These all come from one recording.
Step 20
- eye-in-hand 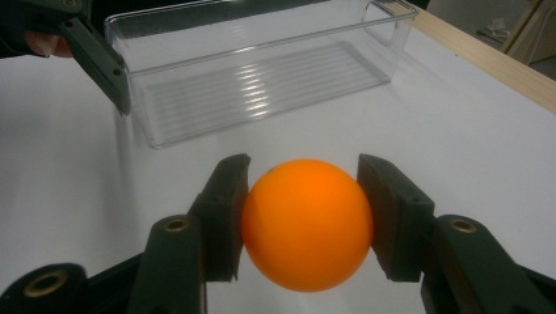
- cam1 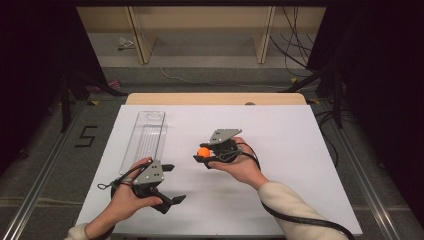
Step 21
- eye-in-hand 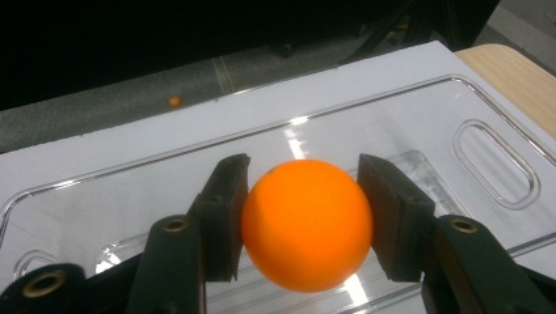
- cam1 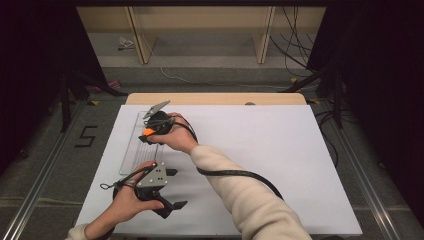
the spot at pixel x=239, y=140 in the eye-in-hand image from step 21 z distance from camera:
155 millimeters
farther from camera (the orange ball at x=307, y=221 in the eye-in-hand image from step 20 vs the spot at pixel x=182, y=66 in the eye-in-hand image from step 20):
The spot at pixel x=182, y=66 in the eye-in-hand image from step 20
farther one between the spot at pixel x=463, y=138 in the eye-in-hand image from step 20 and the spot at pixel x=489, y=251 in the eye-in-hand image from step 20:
The spot at pixel x=463, y=138 in the eye-in-hand image from step 20
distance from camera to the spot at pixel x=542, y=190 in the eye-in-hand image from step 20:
218 millimeters
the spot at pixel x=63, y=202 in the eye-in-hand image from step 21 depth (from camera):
149 millimeters
